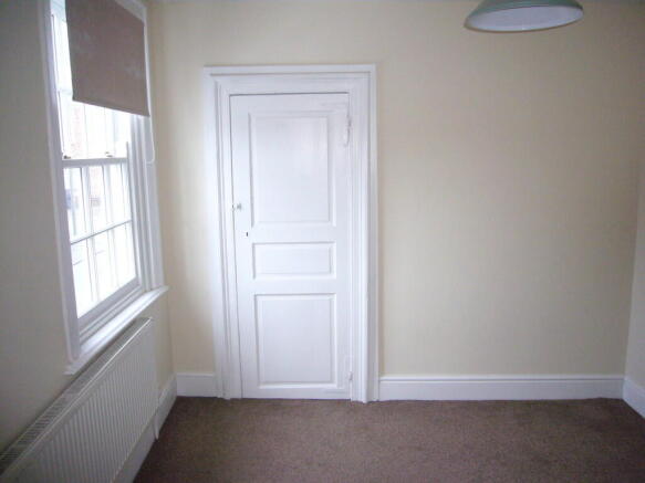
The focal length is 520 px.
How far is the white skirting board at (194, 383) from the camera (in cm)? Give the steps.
Opposite edges: (176, 384), (217, 385)
True size ≈ 27.1 cm
Size in the image = sqrt((217 - 176)^2 + (385 - 384)^2) = 41 px
Distance = focal length * true size / size in the image = 520 * 27.1 / 41 = 343.7 cm
